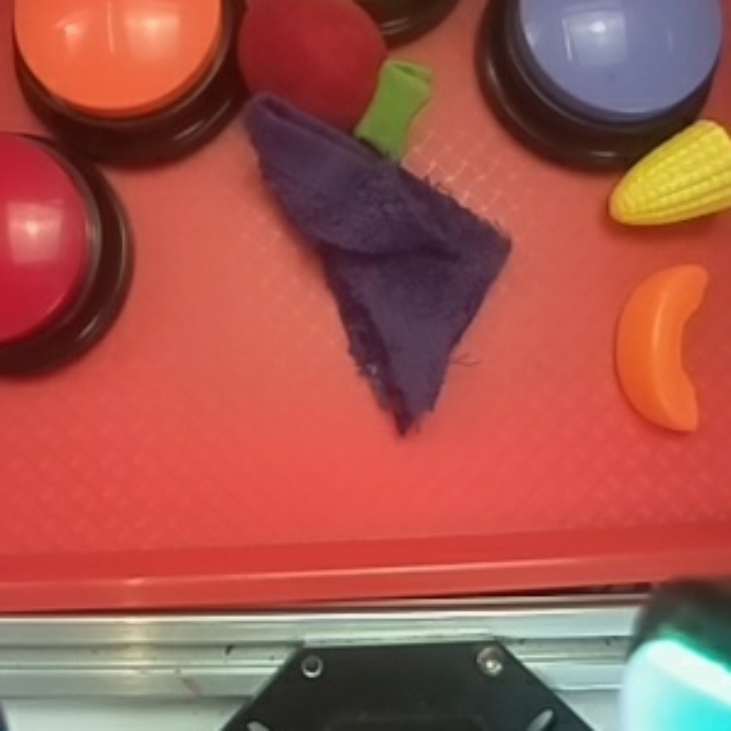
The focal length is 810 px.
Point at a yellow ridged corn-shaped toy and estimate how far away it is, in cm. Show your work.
Position in the image: (675, 177)
Edge pixels: (657, 150), (691, 218)
Size in the image = sqrt((691 - 657)^2 + (218 - 150)^2) = 76 px
Actual size: about 2.6 cm
Depth = focal length * actual size / size in the image = 810 * 2.6 / 76 = 27.7 cm
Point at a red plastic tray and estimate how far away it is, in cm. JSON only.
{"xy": [196, 482], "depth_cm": 28.9}
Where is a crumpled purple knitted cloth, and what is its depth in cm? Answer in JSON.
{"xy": [385, 260], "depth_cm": 27.3}
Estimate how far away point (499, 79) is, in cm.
28.0
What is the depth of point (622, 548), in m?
0.28
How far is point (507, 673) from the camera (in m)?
0.27
